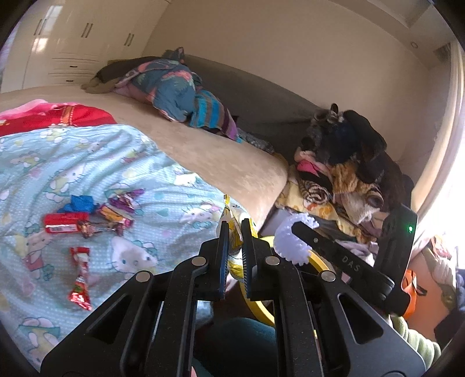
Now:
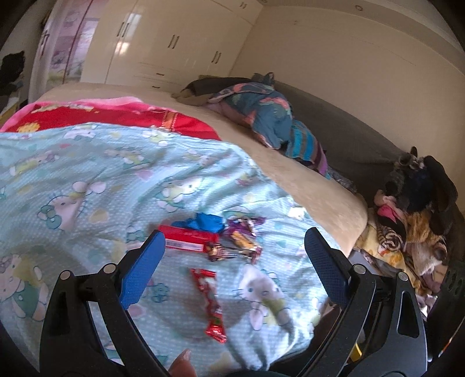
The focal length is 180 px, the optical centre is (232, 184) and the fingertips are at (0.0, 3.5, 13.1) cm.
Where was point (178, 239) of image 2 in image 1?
[57, 223]
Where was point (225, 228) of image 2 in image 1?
[99, 206]
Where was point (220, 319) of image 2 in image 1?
[81, 287]
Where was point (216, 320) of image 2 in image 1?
[77, 288]
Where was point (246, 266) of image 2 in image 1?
[114, 239]
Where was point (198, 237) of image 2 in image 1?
[71, 218]
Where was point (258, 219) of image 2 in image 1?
[134, 191]
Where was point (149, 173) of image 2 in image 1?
[39, 171]
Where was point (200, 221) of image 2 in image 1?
[72, 203]
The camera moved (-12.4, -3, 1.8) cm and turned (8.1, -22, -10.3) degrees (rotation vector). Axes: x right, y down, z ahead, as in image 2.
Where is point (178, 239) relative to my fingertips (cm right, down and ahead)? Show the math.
Same point in image 1: (57, 223)
Lens distortion: too large to triangulate
Depth: about 24.3 cm
Right of the camera: about -7.8 cm
Down from the camera: about 7.9 cm
Offset = (right, down, depth) - fingertips = (-7.8, 7.9, 24.3) - (0.0, 3.5, 13.1) = (-7.8, 4.4, 11.2) cm
Would closing now pinch that exact spot? no
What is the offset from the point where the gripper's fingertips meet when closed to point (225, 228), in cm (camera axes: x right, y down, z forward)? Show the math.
Same point in image 1: (99, 206)
Lens distortion: too large to triangulate
Depth: about 30.0 cm
Right of the camera: about -1.2 cm
Down from the camera: about 7.5 cm
Offset = (right, down, depth) - fingertips = (-1.2, 7.5, 30.0) - (0.0, 3.5, 13.1) = (-1.2, 4.0, 16.9) cm
Would closing now pinch that exact spot? no
